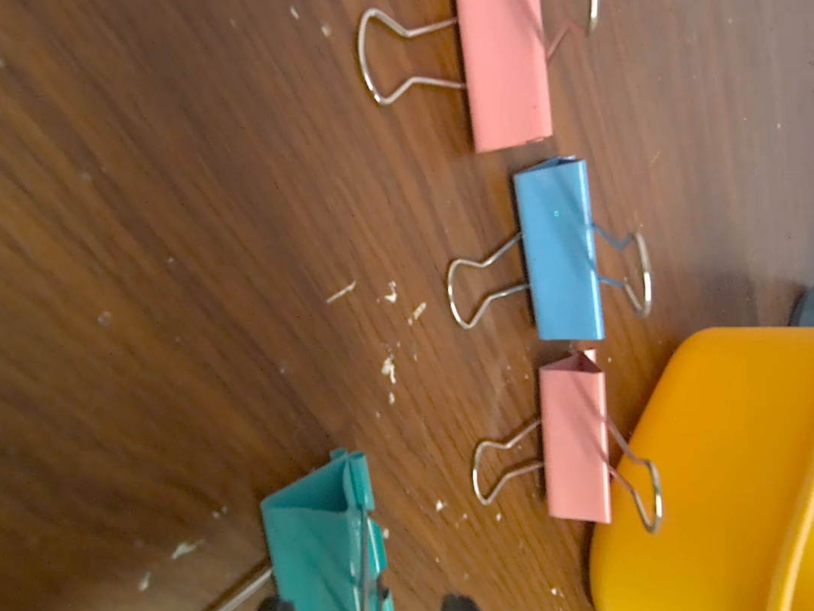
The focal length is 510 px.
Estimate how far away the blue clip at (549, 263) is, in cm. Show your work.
Actual span ≈ 5.3 cm
Endpoints: (549, 160), (549, 339)
Apparent span = 339 − 160 = 179 px
Depth = focal length × actual span ÷ apparent span = 510 × 5.3 ÷ 179 = 15.1 cm
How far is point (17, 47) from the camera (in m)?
0.083
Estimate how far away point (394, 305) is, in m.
0.137
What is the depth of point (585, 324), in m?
0.160
